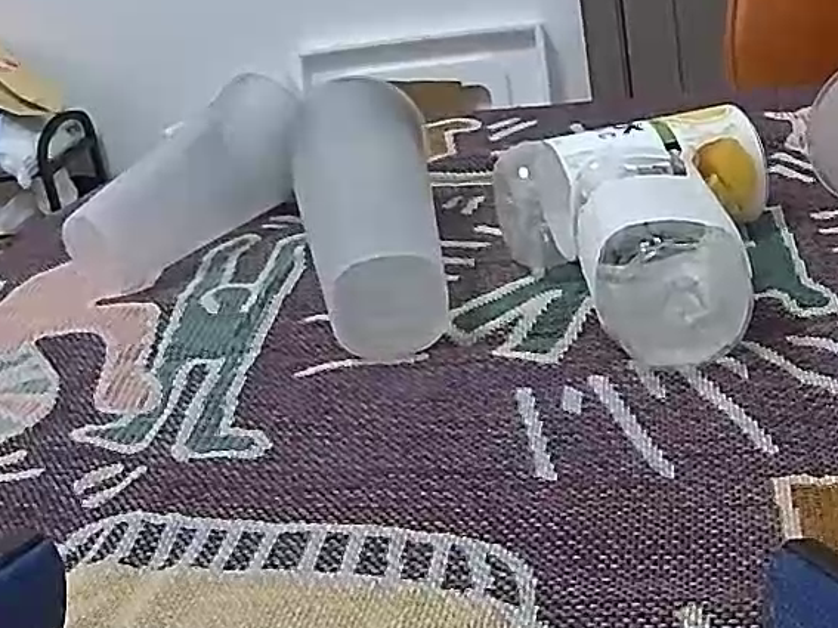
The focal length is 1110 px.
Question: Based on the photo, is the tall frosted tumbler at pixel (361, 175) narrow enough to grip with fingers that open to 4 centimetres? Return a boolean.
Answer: False

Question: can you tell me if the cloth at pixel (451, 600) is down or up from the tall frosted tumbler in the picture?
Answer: down

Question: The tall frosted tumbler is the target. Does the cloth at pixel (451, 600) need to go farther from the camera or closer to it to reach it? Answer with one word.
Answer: farther

